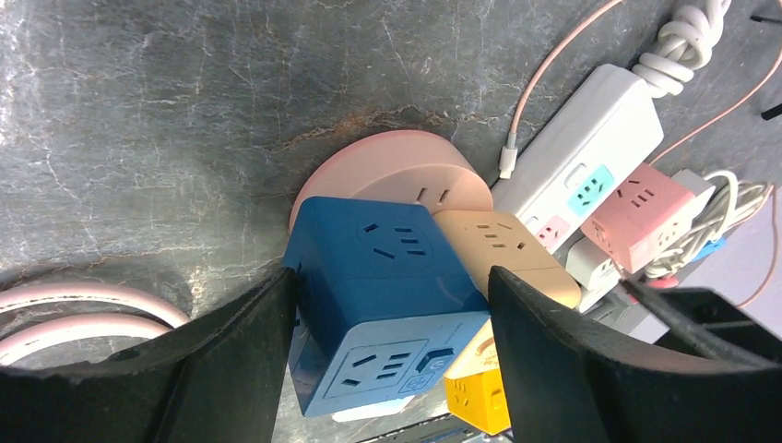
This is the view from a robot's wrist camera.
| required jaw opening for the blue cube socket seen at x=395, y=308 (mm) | 64 |
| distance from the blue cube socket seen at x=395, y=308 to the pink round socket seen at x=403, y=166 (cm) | 6.7 |
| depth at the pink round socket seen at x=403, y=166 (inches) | 6.5 |
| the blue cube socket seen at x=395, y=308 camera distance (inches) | 4.6 |
